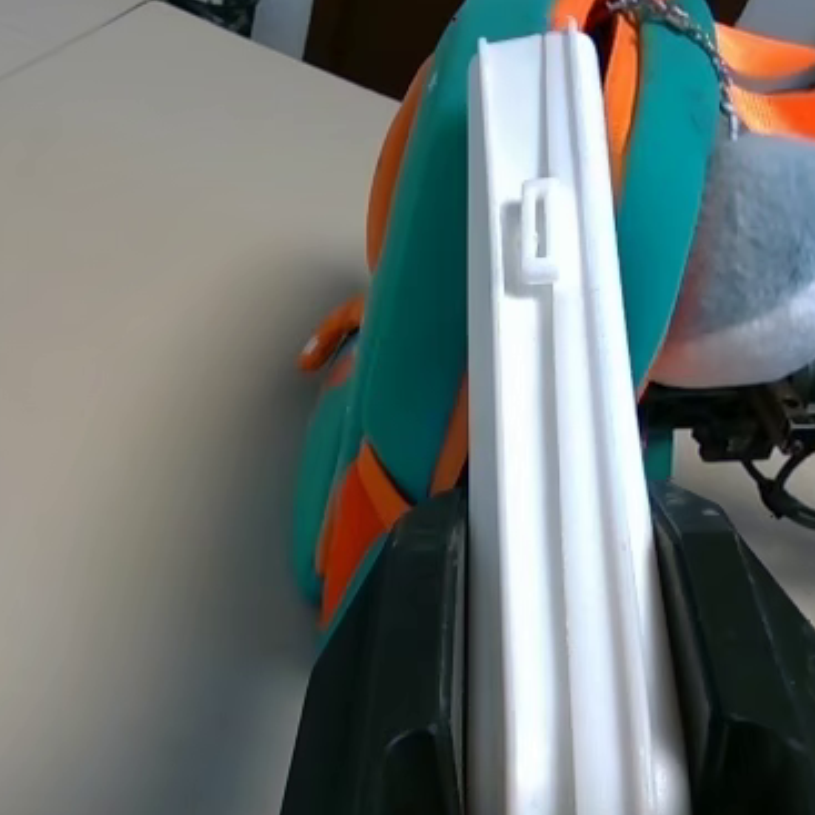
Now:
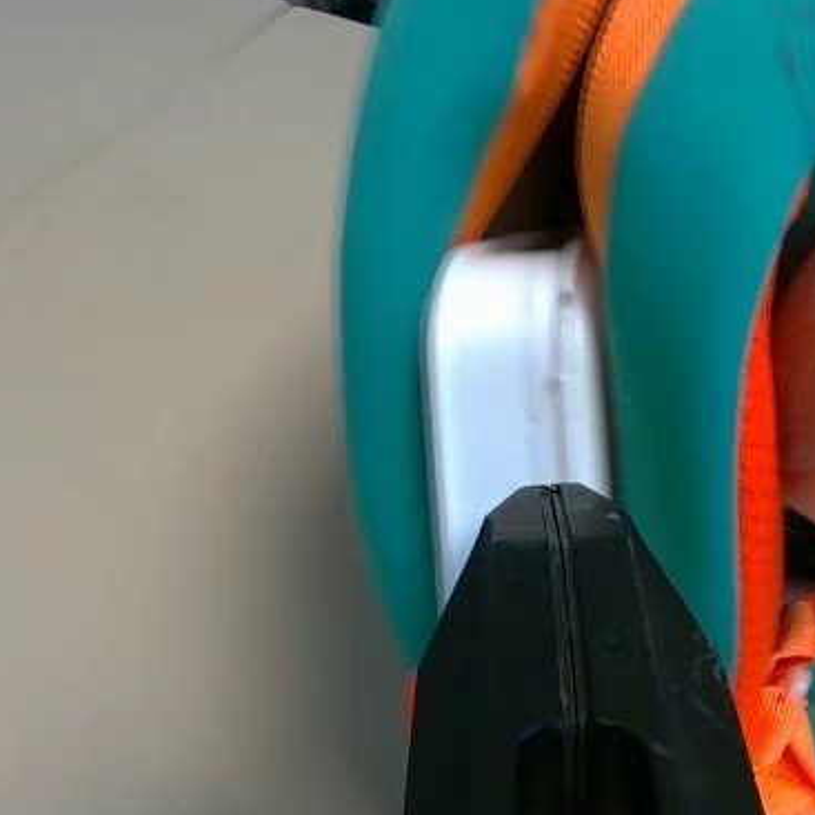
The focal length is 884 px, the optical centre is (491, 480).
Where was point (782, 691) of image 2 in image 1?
hidden
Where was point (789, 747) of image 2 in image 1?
hidden
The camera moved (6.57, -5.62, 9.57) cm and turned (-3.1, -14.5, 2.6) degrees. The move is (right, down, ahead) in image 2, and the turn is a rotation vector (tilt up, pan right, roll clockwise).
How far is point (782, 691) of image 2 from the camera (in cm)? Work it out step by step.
Same point in image 1: hidden, so can't triangulate
Estimated depth: about 20.5 cm
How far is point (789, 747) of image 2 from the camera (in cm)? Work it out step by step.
Same point in image 1: hidden, so can't triangulate
Estimated depth: about 21.1 cm
